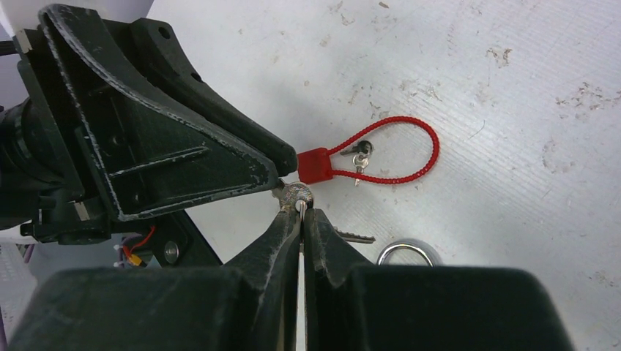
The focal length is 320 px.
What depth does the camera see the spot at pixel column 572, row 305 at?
About 22.3 cm

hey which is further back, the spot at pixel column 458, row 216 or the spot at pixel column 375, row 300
The spot at pixel column 458, row 216

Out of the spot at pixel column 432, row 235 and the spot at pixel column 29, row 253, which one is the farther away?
The spot at pixel column 29, row 253

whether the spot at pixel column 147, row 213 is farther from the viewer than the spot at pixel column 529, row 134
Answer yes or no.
No

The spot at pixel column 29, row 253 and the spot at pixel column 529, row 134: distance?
About 89.1 cm

